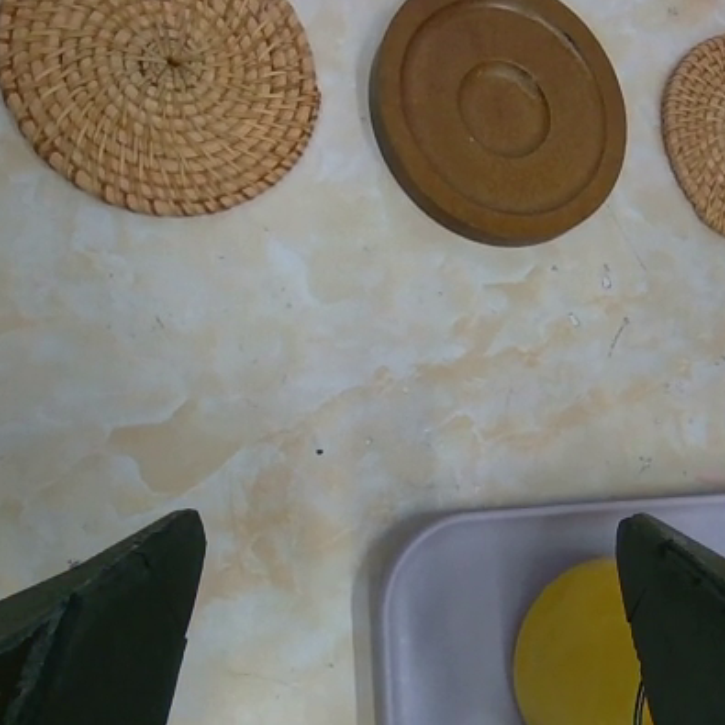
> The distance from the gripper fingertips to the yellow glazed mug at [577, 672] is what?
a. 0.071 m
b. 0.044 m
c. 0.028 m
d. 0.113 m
d.
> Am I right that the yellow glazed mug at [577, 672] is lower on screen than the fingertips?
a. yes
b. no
a.
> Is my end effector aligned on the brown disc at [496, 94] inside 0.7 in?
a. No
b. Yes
a.
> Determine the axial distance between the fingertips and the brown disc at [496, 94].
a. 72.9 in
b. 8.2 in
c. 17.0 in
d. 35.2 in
b.
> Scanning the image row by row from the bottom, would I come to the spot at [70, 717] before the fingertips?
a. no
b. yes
b.
